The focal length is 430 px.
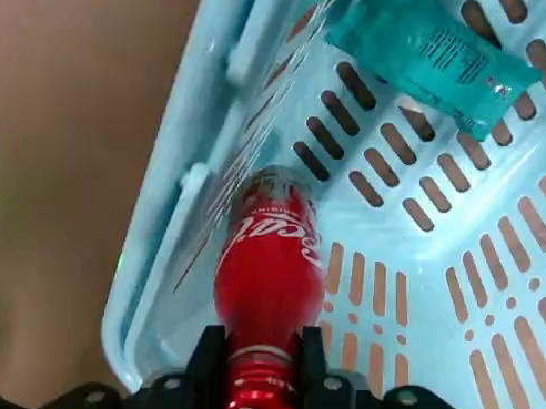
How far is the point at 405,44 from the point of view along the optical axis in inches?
10.04

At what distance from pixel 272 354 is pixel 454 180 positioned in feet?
0.758

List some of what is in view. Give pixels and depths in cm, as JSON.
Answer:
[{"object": "teal chip bag", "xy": [431, 42], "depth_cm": 25.1}, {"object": "red cola bottle", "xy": [263, 271], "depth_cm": 16.8}]

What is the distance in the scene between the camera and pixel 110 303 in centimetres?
17.7

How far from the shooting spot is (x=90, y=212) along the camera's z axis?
39.7 cm

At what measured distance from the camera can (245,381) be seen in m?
0.122

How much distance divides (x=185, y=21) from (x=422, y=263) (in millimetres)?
247

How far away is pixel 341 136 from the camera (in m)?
0.308

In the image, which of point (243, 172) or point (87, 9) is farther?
point (87, 9)

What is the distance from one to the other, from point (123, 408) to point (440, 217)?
27.9cm

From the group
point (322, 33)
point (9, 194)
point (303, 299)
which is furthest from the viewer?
point (9, 194)

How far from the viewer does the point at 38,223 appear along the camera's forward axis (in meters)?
0.417

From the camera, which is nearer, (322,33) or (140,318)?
(140,318)

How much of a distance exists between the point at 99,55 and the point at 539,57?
0.959 feet

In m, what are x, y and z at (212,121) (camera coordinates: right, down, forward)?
(-0.018, -0.025, 0.131)

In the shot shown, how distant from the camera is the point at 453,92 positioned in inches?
10.38

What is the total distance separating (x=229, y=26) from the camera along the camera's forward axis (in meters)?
0.109

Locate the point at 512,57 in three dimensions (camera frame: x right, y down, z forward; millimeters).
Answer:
(142, -88, 250)
